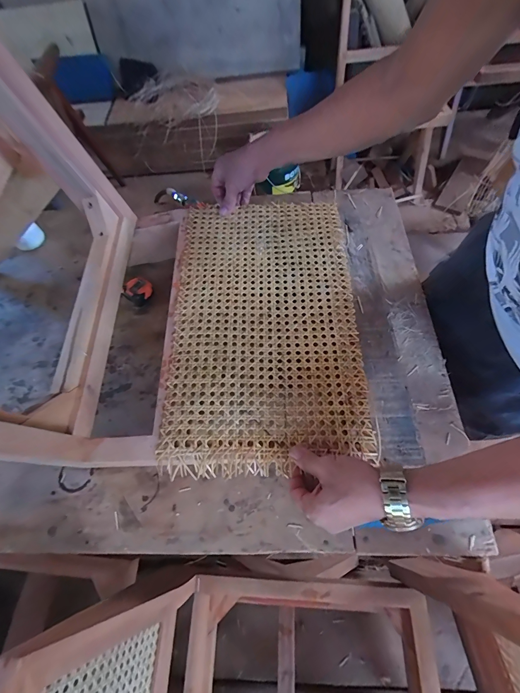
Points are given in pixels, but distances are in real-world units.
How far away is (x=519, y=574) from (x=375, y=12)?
2449 millimetres

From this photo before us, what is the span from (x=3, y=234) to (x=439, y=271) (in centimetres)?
86.1

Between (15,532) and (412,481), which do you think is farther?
(15,532)

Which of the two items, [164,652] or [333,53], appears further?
[333,53]

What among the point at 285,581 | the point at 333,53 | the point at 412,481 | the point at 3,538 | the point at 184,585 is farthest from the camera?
the point at 333,53

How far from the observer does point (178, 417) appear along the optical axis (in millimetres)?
416

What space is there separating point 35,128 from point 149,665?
0.784m

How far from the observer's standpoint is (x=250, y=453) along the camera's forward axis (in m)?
0.400

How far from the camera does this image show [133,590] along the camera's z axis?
1.689 ft

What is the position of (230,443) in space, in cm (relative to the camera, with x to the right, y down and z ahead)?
(-3.9, 13.0, 40.4)

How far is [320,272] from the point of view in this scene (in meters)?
0.527

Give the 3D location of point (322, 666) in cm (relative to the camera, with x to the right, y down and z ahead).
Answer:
(18.4, 94.4, 88.9)

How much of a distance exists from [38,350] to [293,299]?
531 millimetres

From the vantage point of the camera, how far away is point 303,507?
34.2 cm

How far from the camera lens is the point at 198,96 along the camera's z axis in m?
1.849

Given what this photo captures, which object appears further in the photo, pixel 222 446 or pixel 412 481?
pixel 222 446

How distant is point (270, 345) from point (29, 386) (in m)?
0.484

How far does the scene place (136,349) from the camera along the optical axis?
606 millimetres

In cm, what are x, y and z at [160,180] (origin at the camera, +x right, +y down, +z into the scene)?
(-58.3, -97.0, 176.0)

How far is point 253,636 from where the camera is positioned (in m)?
0.937

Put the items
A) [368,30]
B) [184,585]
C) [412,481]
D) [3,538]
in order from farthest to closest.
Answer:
[368,30], [184,585], [3,538], [412,481]

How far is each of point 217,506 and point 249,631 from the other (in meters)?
0.778

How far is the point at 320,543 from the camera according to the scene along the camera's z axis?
45.2 cm
